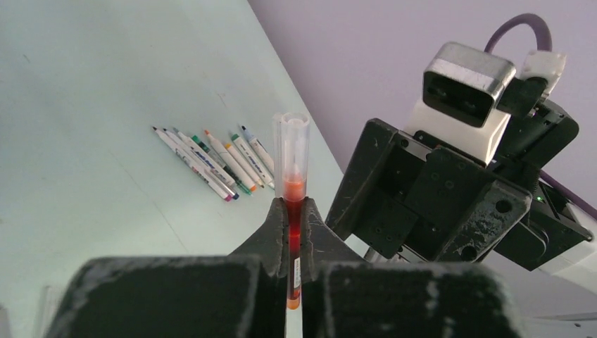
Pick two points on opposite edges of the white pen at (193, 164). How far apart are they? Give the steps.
Physical span ≈ 13.3 cm
Endpoints: (153, 126), (230, 199)
Span in the image = √((230 − 153)² + (199 − 126)²) = 106 px
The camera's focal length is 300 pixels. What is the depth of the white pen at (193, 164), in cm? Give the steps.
Distance = focal length × physical span / span in the image = 300 × 13.3 / 106 = 37.6 cm
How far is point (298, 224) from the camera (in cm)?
10.6
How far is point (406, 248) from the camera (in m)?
0.230
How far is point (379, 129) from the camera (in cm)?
20.4
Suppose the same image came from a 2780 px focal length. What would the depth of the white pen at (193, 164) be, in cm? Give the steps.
Distance = focal length × physical span / span in the image = 2780 × 13.3 / 106 = 348.8 cm
